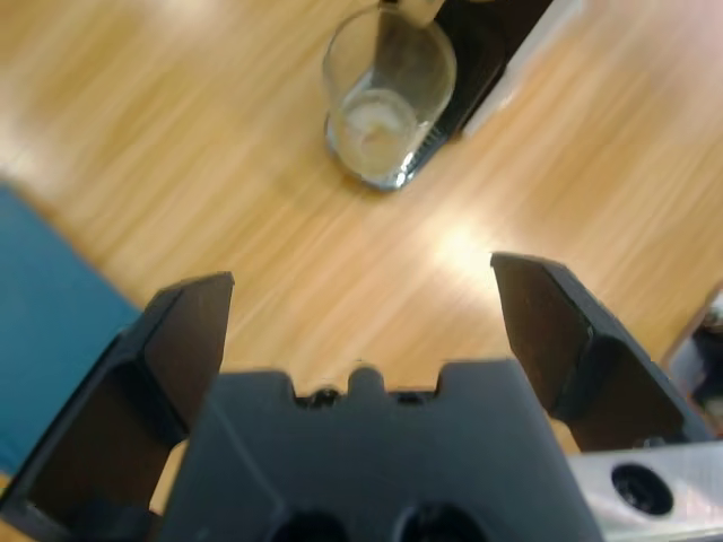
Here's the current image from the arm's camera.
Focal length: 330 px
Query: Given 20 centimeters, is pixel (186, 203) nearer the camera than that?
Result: nope
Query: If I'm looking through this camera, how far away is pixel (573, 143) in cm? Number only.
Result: 30.4
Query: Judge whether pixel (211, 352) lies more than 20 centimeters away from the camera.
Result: nope
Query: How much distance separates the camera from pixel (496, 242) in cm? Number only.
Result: 29.9
